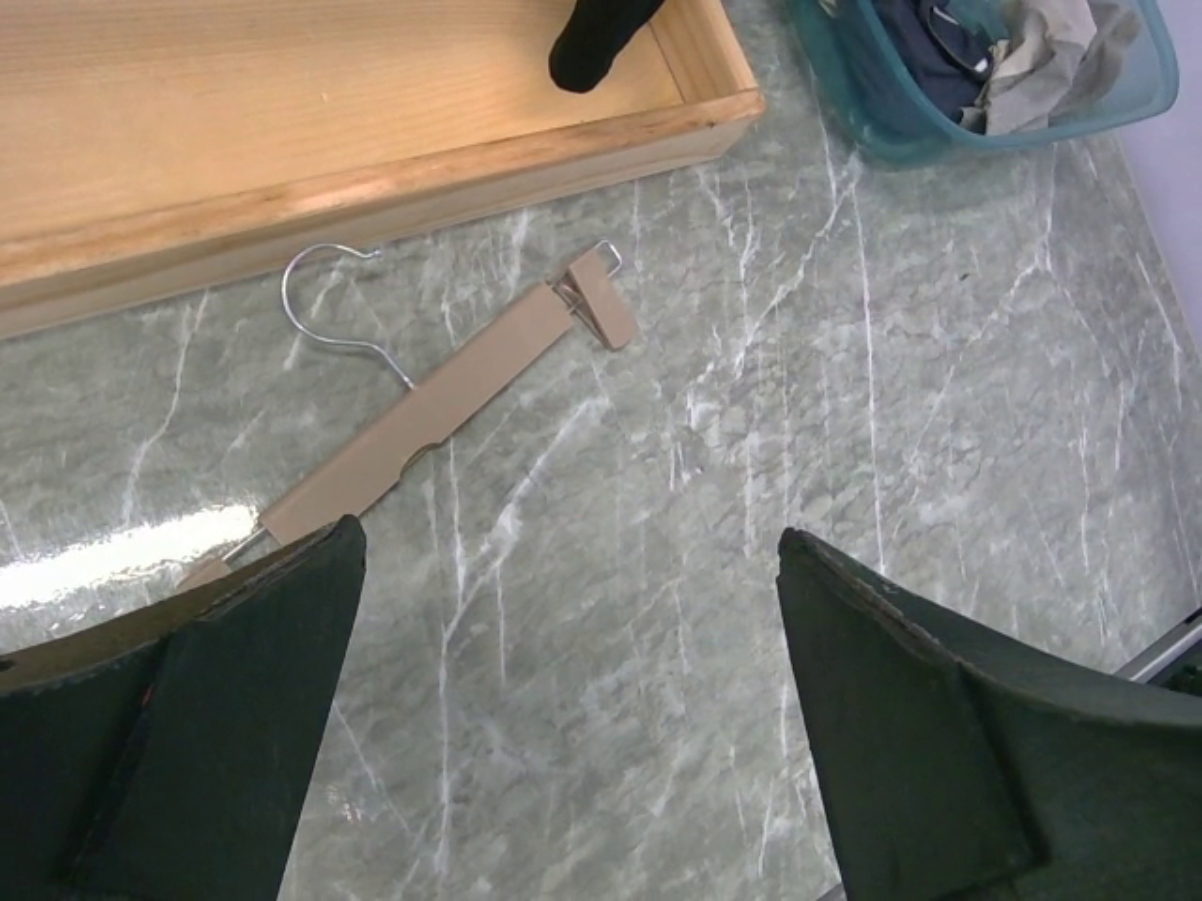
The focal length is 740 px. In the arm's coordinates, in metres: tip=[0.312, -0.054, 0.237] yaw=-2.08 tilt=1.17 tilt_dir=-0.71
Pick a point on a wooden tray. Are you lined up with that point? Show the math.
Wooden tray: at (190, 141)
Going straight down, the gripper lands at: (392, 596)
Gap right in the picture: about -0.111 m
Gap up in the picture: about 0.206 m
Picture right, in the arm's axes = (cos(yaw), sin(yaw)) = (cos(-2.08), sin(-2.08)) = (-0.487, -0.873)
Picture up, in the arm's axes = (-sin(yaw), cos(yaw)) = (0.873, -0.487)
Move = gap right * picture right + gap up * picture up = -0.111 * (-0.487, -0.873) + 0.206 * (0.873, -0.487) = (0.234, -0.003) m
Target = tip + move = (0.312, -0.054) + (0.234, -0.003) = (0.546, -0.057) m
Distance to move = sqrt(0.234^2 + (-0.003)^2) = 0.234 m
Lined up (within 0.02 m)? 0.234 >= 0.02, so no
